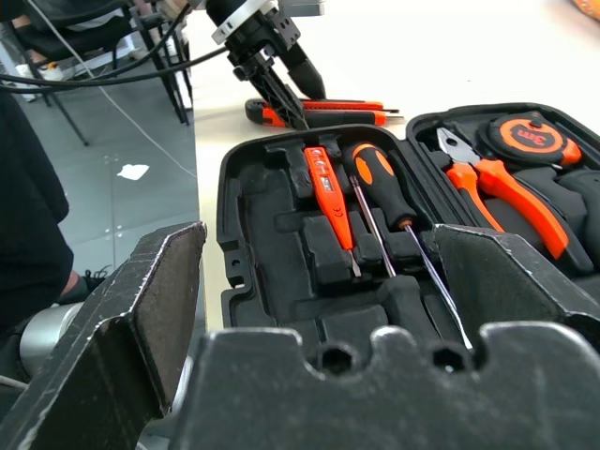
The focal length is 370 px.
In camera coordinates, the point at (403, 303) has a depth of 7.7 inches.
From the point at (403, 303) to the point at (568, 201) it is 5.5 inches.
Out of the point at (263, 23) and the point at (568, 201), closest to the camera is the point at (568, 201).
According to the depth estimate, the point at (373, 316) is 7.7 inches from the camera.
